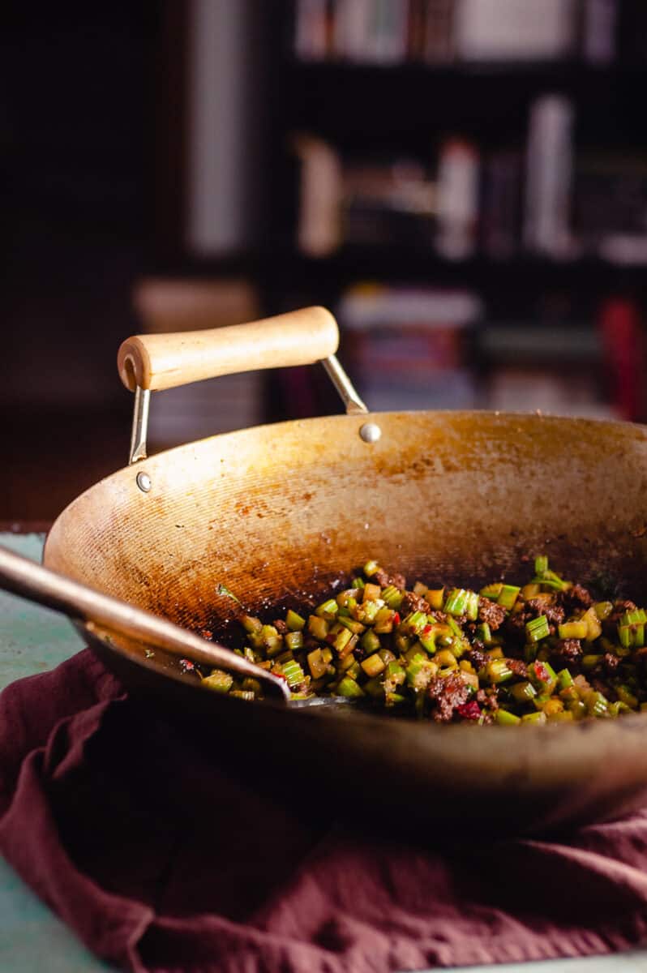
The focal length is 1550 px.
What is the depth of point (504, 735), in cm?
92.0
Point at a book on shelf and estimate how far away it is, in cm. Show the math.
Position in the image: (549, 178)
Edges: (549, 256), (550, 94)
Apparent size = √((550 - 549)² + (256 - 94)²) = 162 px
True size ≈ 23.5 cm
Depth = focal length × true size / apparent size = 1550 × 23.5 / 162 = 224.8 cm
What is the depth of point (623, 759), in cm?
93.1
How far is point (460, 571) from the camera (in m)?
1.29
